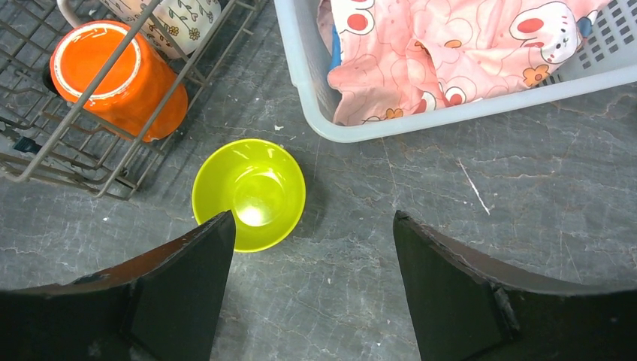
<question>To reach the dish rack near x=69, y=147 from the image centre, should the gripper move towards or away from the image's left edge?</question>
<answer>towards</answer>
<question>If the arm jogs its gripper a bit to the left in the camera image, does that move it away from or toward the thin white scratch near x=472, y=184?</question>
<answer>away from</answer>
